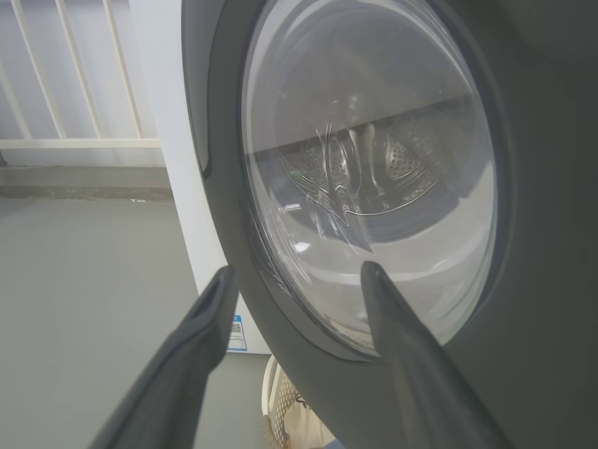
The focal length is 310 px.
[request] How far into the scene is the white railing at (34, 75), counting from the camera, in mm?
[reply] That's 1110 millimeters.
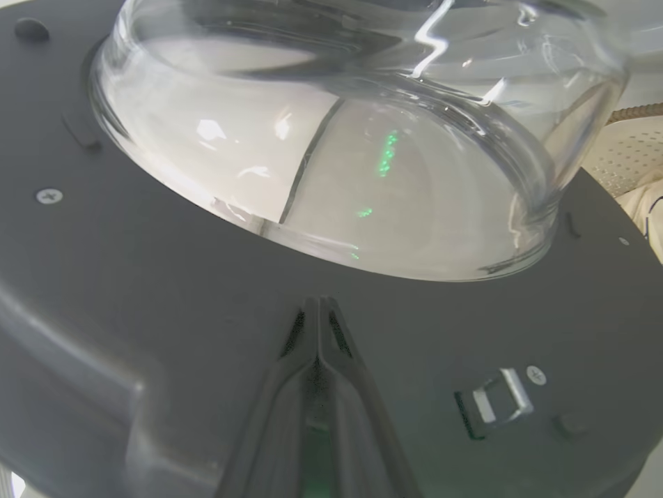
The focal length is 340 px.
[request] How far into the scene is the spot at (644, 137), counting from the camera, in mm?
[reply] That's 413 millimeters.
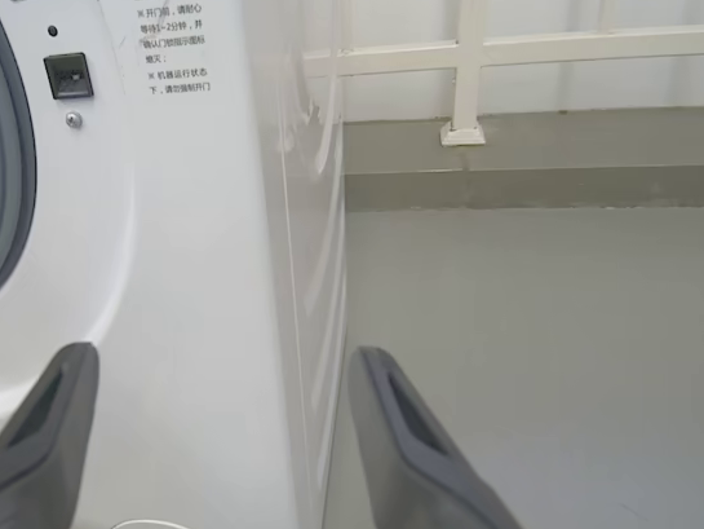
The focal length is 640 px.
[request] How far into the scene is the low kerb at (671, 168), counting from the camera, in mm?
[reply] That's 1099 millimeters.
